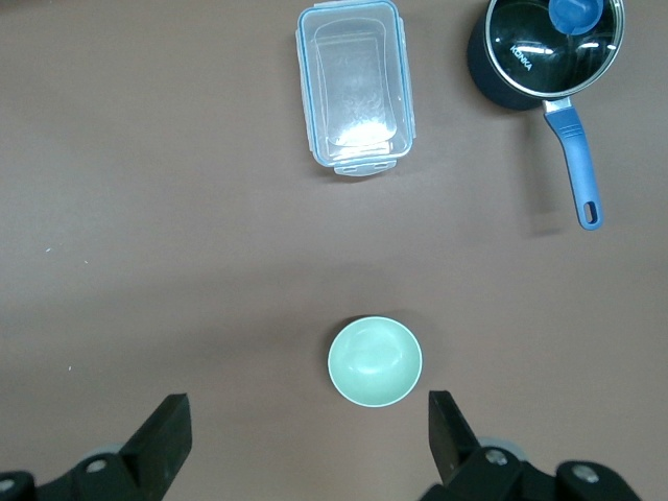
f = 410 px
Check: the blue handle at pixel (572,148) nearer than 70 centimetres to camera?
Yes
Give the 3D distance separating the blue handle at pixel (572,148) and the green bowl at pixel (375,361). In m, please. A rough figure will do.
0.40
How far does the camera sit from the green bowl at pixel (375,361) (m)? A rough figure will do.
0.62
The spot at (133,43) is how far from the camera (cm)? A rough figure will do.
57
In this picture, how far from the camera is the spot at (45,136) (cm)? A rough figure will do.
59
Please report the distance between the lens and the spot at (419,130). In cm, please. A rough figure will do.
59
